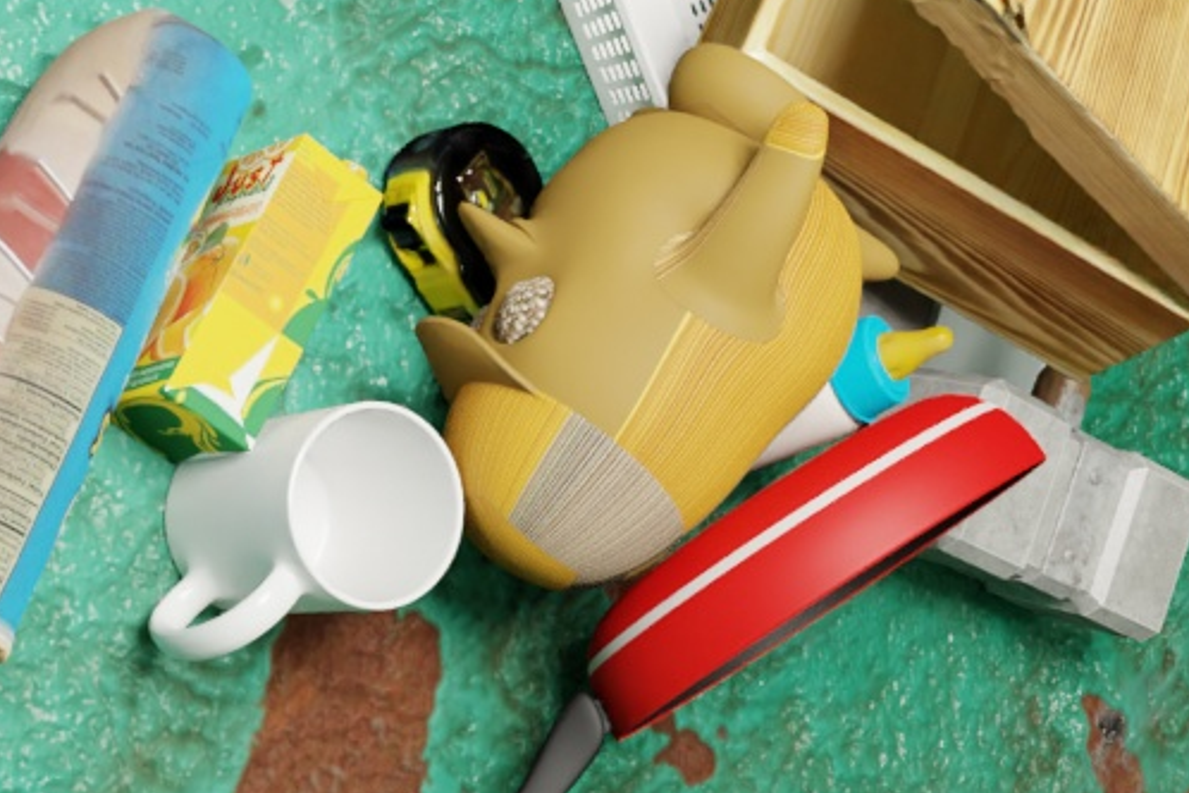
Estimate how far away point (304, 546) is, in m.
0.76
